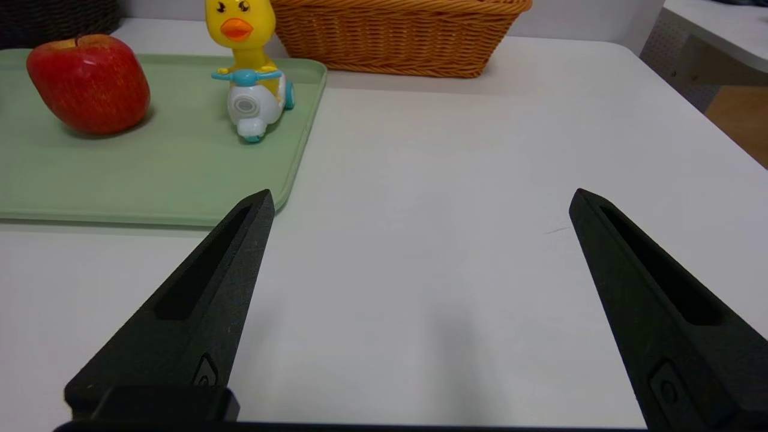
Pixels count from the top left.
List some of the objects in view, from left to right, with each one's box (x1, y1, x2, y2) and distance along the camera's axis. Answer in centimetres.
green tray: [0, 50, 326, 226]; 30.9 cm
red apple: [26, 35, 150, 135]; 30.0 cm
yellow duck toy: [206, 0, 279, 97]; 28.4 cm
brown wicker basket: [272, 0, 532, 77]; 40.7 cm

